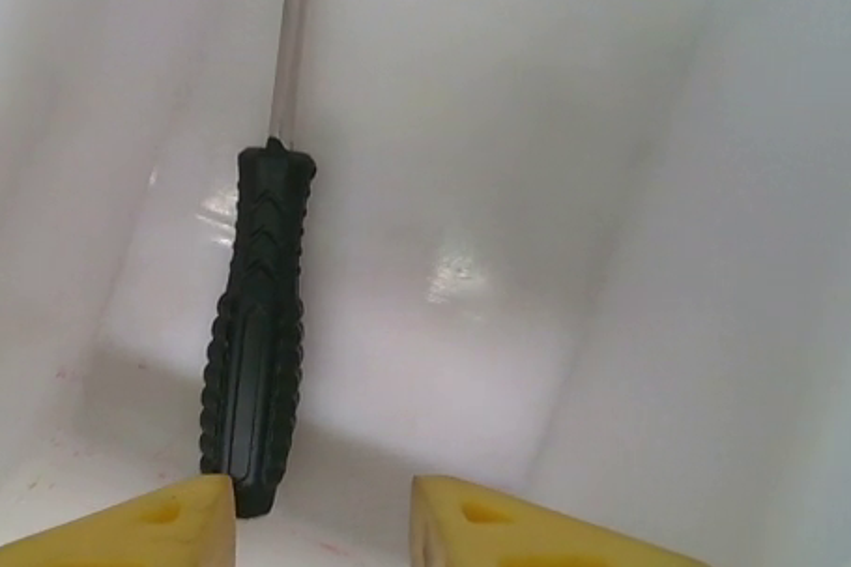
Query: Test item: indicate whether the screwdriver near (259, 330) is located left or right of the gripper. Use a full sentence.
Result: To line up with the screwdriver near (259, 330), the gripper must shift left.
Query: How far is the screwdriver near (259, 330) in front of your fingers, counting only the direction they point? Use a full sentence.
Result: Along the gripper's pointing direction, the screwdriver near (259, 330) lies ahead of the fingertips by 5.5 cm.
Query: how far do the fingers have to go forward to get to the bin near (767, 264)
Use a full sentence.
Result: The remaining forward travel before the fingers are even with the bin near (767, 264) is 6.8 cm.
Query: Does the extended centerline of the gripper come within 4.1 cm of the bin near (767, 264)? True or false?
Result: false
